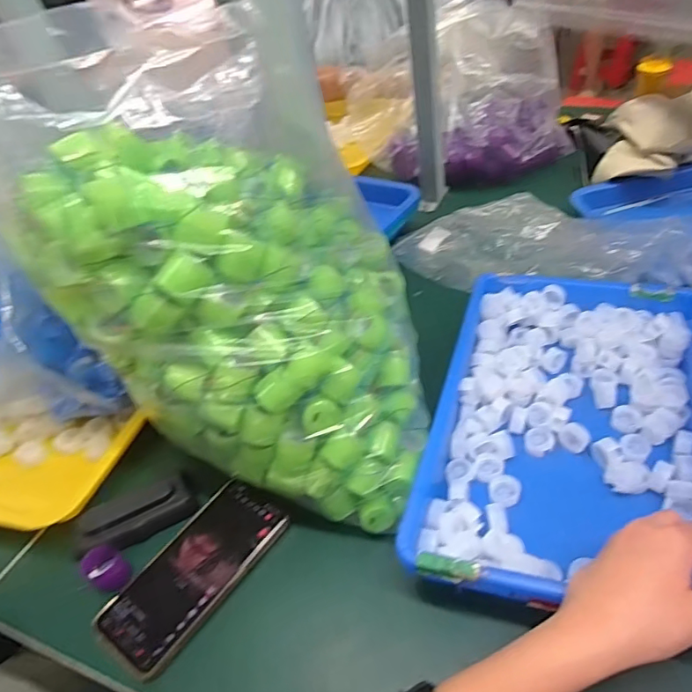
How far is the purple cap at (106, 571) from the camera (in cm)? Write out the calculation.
Opposite edges: (87, 551), (122, 588)
True span parallel to the image plane ≈ 4.5 cm
Span in the image = √((122 - 87)² + (588 - 551)²) = 51 px
Focal length ≈ 510 px
Depth = focal length × true span / span in the image = 510 × 4.5 / 51 = 45.0 cm
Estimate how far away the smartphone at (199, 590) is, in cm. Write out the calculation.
Opposite edges: (272, 501), (118, 657)
True span parallel to the image plane ≈ 18.9 cm
Span in the image = √((272 - 118)² + (657 - 501)²) = 219 px
Depth = focal length × true span / span in the image = 510 × 18.9 / 219 = 44.0 cm
